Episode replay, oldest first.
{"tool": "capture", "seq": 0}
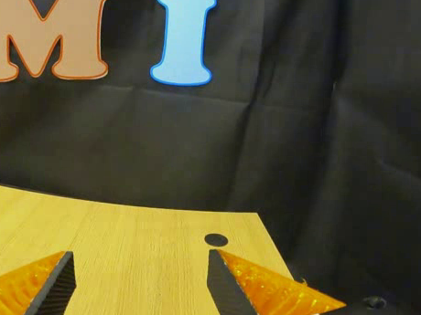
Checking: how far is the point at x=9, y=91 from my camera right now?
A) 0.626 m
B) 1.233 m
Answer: A)
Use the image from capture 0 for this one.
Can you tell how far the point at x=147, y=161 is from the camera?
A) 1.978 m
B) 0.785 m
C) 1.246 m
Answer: B)
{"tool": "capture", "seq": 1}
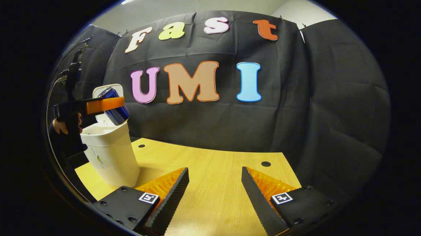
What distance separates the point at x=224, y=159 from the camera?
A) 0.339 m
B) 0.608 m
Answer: B)
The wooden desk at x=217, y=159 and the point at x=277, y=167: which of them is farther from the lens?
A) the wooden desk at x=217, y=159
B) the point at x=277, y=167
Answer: A)
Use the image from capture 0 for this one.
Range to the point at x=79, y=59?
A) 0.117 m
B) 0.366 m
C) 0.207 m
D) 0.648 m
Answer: D)
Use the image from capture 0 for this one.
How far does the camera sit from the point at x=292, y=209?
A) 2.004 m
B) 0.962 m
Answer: B)
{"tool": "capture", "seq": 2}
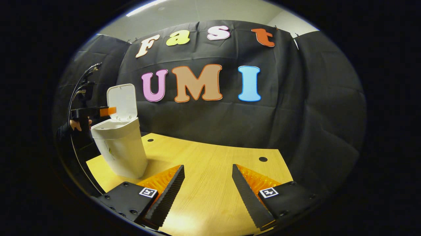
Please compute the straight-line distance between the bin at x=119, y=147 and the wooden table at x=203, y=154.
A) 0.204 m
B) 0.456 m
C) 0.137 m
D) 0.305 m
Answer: B)
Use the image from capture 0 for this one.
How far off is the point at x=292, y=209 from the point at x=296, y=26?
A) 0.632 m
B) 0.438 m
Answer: A)
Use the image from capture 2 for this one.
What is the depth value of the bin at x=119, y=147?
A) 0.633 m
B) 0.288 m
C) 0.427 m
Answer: B)
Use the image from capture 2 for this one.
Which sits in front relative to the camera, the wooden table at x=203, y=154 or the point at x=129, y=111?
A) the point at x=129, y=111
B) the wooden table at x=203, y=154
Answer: A)
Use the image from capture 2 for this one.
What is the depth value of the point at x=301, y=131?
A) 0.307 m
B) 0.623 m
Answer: B)
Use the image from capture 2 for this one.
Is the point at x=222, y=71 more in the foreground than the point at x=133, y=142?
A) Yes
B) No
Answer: B)
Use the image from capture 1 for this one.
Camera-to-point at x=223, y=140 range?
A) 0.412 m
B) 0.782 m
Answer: B)
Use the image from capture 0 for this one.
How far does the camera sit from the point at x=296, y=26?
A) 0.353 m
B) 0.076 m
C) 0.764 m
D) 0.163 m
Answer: C)
